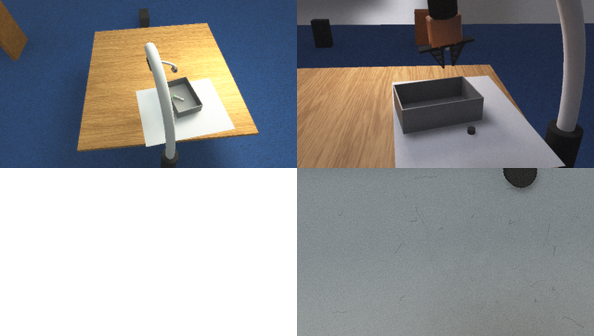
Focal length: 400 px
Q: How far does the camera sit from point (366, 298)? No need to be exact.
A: The camera is 321 mm from point (366, 298).
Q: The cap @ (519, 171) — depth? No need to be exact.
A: Maybe 280 mm.
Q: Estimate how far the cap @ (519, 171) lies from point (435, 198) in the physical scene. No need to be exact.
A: They're about 64 mm apart.
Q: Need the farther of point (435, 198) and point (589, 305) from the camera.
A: That would be point (589, 305).
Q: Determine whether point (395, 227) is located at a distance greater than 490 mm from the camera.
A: no
